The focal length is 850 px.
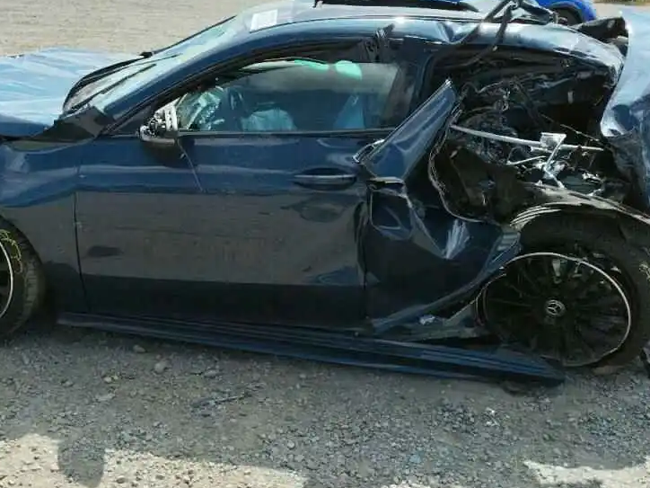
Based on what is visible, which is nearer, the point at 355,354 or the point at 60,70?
the point at 355,354

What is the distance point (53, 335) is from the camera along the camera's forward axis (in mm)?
3997

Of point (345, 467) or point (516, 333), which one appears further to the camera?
point (516, 333)

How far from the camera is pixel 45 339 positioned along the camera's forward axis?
3960 millimetres

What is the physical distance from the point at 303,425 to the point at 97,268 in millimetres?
1111

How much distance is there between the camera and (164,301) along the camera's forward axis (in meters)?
3.70

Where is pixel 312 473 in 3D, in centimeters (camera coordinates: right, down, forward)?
(-5, 84, 318)

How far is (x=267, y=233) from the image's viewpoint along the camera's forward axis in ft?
11.6

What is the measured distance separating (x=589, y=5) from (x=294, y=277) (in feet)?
43.4

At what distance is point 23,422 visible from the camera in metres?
3.34

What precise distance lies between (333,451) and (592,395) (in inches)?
49.5

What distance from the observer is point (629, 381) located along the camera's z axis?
3987mm

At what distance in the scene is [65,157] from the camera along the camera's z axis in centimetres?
355

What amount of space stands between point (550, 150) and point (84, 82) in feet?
7.55

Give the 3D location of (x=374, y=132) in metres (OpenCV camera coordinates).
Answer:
(0.21, -0.47, 3.57)

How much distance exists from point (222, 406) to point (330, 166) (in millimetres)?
1096

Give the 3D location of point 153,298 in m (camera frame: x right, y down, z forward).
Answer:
(-0.76, 0.24, 3.70)

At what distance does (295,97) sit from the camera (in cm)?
364

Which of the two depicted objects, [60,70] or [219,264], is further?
[60,70]

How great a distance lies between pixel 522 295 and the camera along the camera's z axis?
391cm

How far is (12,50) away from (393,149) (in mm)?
10539
